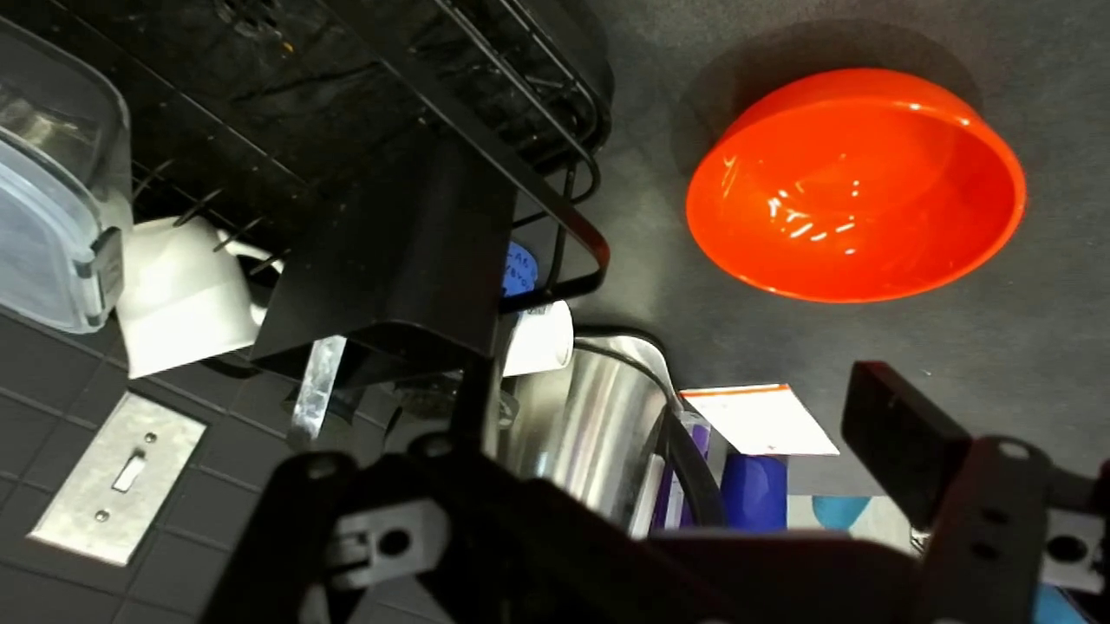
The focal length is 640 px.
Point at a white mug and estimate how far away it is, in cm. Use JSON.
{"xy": [186, 290], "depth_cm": 41.0}
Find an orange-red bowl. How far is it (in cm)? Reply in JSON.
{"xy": [854, 185], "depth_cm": 33.3}
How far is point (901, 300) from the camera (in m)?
0.406
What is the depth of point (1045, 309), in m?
0.377
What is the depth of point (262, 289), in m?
0.459
